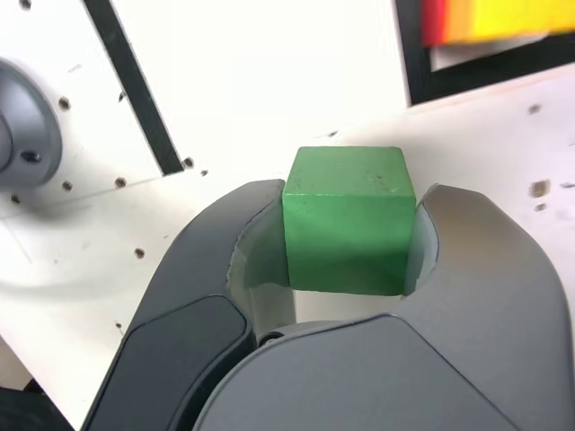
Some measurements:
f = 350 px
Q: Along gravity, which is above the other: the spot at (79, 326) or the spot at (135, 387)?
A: spot at (135, 387)
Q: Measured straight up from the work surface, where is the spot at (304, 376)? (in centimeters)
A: 20.8
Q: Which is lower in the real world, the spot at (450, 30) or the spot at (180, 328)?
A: spot at (450, 30)
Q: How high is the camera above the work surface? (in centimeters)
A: 24.7
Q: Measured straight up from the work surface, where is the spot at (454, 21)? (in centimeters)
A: 5.1
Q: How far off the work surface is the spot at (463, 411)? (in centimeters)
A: 21.2
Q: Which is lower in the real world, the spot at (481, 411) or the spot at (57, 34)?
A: spot at (57, 34)
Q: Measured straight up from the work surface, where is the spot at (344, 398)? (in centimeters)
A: 21.1
